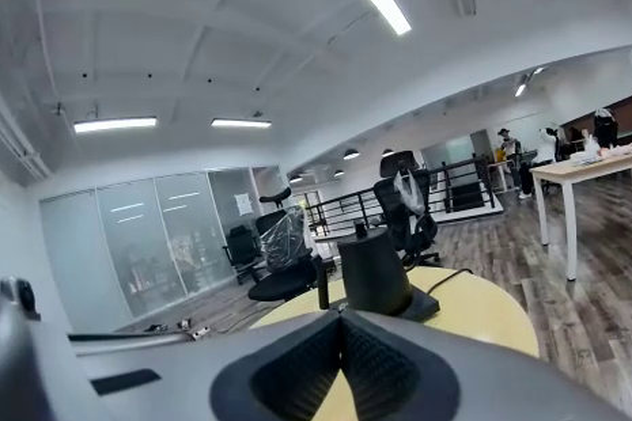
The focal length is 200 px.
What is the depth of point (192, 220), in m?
3.566
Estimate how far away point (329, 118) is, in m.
4.470
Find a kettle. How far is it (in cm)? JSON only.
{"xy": [371, 269], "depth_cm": 36.0}
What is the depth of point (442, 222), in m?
3.624
